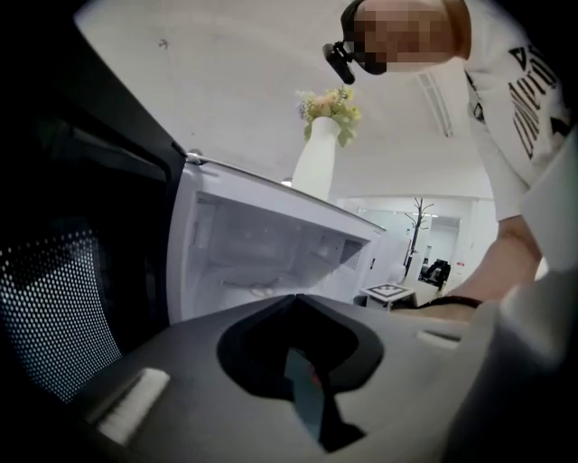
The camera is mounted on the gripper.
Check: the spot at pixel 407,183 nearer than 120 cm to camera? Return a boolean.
false

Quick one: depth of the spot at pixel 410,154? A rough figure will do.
It's 218 cm away.

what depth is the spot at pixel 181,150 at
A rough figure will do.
Looks like 8 cm.

